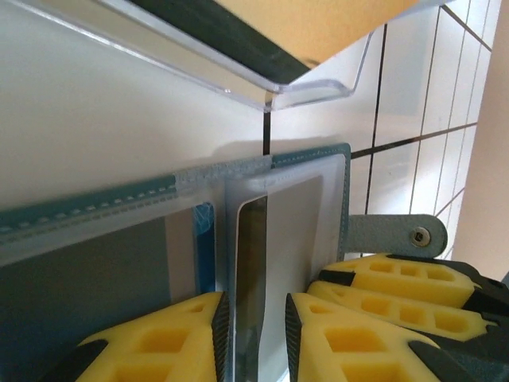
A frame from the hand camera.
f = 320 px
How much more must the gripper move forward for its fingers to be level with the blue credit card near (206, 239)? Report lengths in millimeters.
9 millimeters

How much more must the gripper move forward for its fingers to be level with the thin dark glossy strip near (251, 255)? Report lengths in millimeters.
12 millimeters

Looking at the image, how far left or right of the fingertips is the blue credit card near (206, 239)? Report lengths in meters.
0.015 meters to the left

